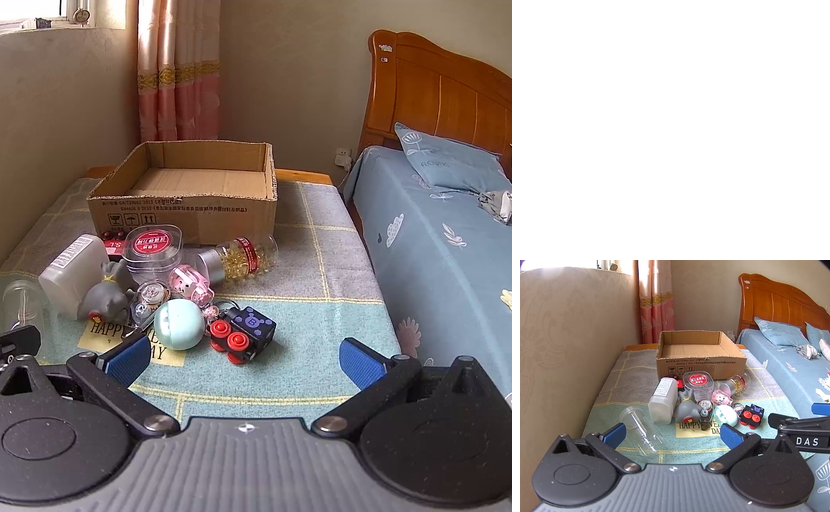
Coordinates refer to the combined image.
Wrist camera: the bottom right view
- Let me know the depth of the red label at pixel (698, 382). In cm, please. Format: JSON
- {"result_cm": 34.4}
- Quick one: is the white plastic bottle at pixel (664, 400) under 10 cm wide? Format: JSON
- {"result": true}
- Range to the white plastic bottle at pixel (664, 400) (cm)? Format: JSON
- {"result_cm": 26.7}
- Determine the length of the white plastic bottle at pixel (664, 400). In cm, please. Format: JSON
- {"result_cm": 10.0}
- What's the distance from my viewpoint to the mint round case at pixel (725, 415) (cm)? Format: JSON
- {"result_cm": 28.6}
